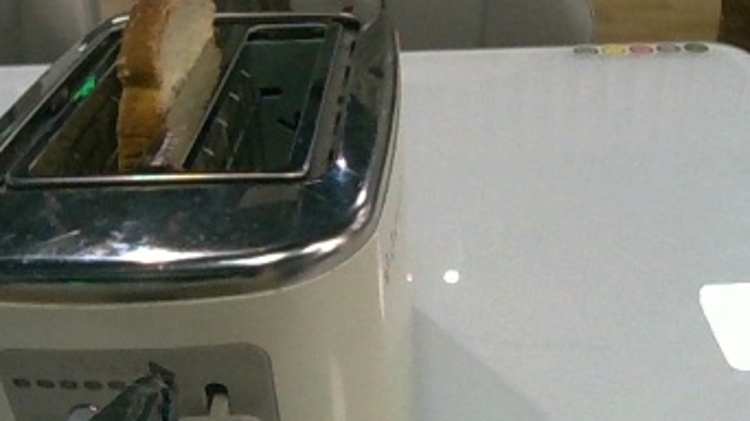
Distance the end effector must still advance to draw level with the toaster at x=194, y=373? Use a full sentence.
In the gripper's forward direction, the gap from the tips to the toaster at x=194, y=373 measures 118 millimeters.
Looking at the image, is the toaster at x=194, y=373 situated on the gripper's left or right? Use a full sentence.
Compared with the jaws, the toaster at x=194, y=373 is off to the left.
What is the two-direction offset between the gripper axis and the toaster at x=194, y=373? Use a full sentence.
To center the toaster at x=194, y=373 on the tool axis, the gripper moves 76 millimeters to the left and 107 millimeters down.
